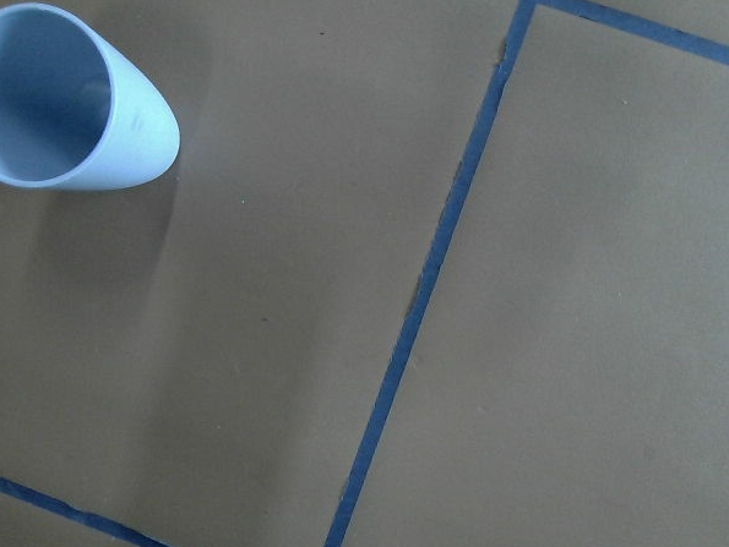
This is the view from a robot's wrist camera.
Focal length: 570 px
Query: What's the camera depth reading for point (452, 111)?
Result: The z-distance from the camera to point (452, 111) is 33.5 centimetres.
Query: What's the 3D distance point (104, 442) to point (328, 299)?
Result: The distance from point (104, 442) to point (328, 299) is 17.1 centimetres.
Query: Is point (517, 137) nearer than 60 centimetres to the camera or not? Answer yes or no.
Result: Yes
Query: What's the range from the camera to point (328, 299)?
Result: Along the camera's viewing axis, point (328, 299) is 34.6 centimetres out.
